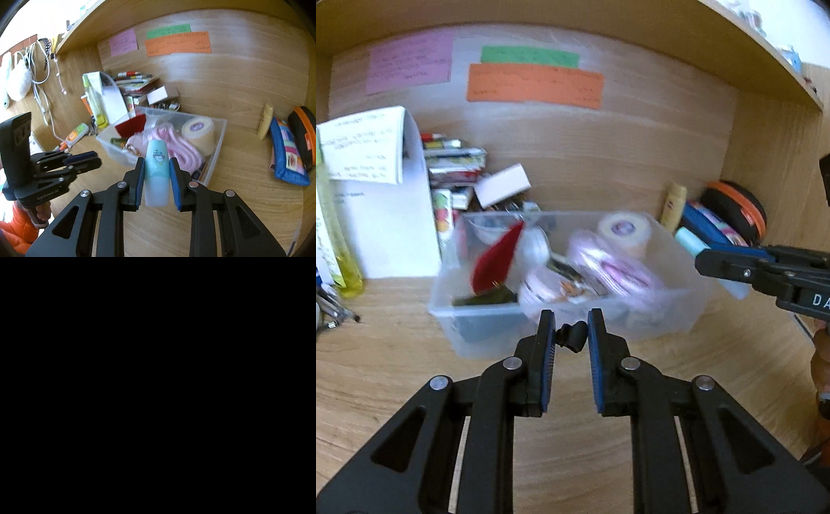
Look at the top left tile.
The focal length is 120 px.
In this image, the depth of pixel (115,173) is roughly 265 mm.
From the viewpoint of this photo, pixel (180,202) is 67 mm away.
The distance from the camera to the pale blue tube near (157,171) comes out to 106 mm.
Straight-line distance, pixel (135,103) to the pale blue tube near (157,171): 287 mm.
